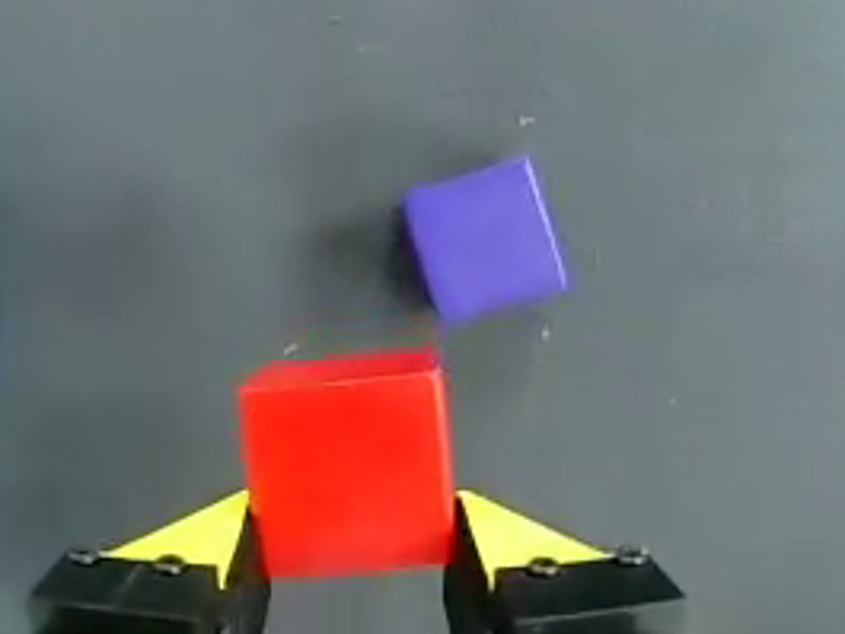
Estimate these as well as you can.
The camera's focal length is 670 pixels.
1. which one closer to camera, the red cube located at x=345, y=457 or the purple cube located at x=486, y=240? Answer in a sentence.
Of the red cube located at x=345, y=457 and the purple cube located at x=486, y=240, nearest the camera position is the red cube.
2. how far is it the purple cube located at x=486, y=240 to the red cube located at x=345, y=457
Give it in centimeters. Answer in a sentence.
The straight-line distance between the purple cube located at x=486, y=240 and the red cube located at x=345, y=457 is 6.4 cm.
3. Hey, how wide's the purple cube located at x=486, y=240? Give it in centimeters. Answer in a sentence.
The width of the purple cube located at x=486, y=240 is 3.1 cm.
